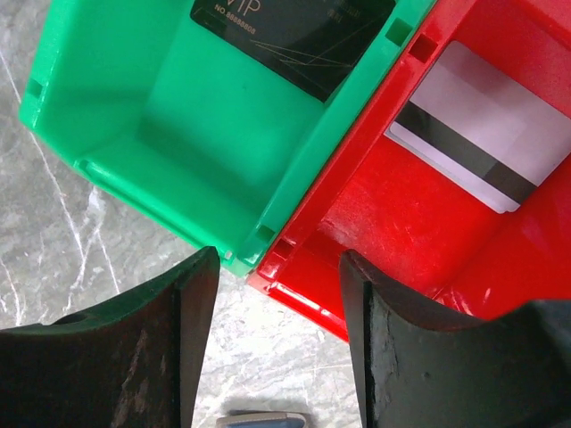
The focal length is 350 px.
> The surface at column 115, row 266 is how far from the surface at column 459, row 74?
About 26.2cm.
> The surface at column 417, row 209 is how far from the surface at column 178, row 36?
About 17.1cm.
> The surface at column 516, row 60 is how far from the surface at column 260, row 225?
About 14.1cm.
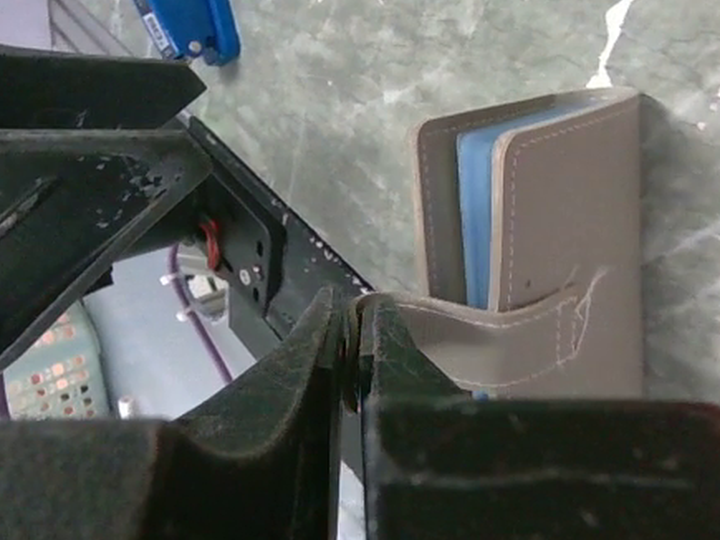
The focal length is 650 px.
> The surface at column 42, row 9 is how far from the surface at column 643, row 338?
About 60.1cm.
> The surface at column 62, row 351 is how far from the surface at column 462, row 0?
About 69.5cm.
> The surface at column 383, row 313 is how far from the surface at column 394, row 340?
About 1.6cm.
